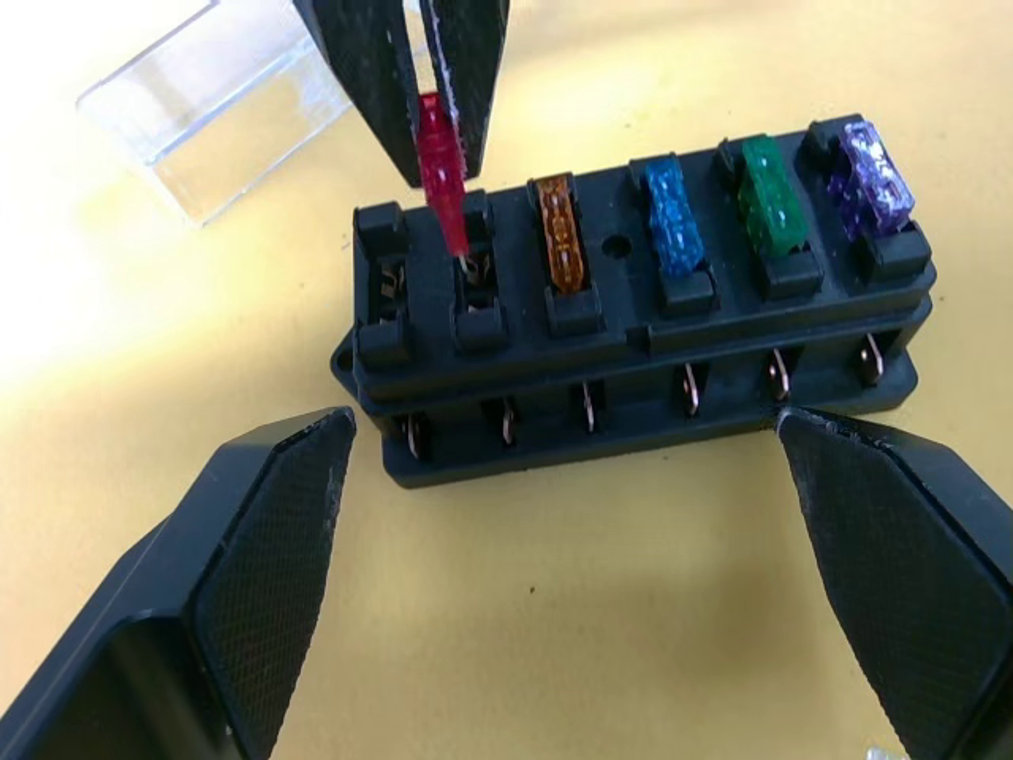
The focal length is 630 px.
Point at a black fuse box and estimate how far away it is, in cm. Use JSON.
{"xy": [504, 372], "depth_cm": 10.1}
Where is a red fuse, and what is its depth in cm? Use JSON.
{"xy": [440, 162], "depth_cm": 8.7}
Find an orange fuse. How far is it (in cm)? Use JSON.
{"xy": [554, 189], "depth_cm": 10.6}
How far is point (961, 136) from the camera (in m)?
0.140
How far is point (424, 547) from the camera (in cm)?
11.5
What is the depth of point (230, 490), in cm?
6.9
